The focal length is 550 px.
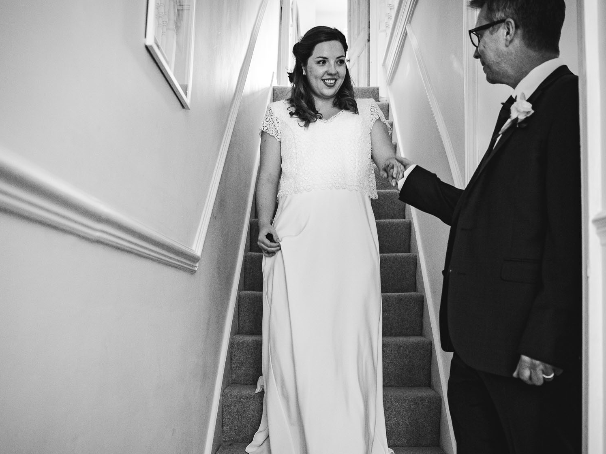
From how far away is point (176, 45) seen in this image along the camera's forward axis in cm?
154

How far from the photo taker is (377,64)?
539cm

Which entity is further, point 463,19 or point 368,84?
point 368,84

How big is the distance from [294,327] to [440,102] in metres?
1.30

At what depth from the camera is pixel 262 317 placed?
227cm

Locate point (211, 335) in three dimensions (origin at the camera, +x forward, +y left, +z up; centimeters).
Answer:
(207, 35, -42)

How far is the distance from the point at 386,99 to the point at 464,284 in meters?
3.32

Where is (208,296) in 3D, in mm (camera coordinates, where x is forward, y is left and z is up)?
(2045, 355, -263)

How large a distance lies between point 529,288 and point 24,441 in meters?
1.03

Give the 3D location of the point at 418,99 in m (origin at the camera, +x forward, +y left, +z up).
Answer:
(3.12, -0.66, 0.72)

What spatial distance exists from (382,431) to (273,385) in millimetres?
452

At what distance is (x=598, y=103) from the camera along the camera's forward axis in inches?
43.6

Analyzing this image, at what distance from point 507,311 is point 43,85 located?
3.40ft

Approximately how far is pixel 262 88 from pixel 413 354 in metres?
2.37

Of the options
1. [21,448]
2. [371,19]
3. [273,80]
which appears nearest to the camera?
[21,448]

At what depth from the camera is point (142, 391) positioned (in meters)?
1.28

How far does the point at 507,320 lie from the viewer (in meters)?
1.24

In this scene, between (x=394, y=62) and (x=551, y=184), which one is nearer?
(x=551, y=184)

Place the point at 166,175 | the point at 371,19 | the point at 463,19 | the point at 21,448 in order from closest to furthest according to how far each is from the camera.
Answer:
the point at 21,448, the point at 166,175, the point at 463,19, the point at 371,19

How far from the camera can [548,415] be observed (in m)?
1.22

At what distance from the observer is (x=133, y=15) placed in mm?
1227

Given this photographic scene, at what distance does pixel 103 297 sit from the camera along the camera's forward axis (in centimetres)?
106
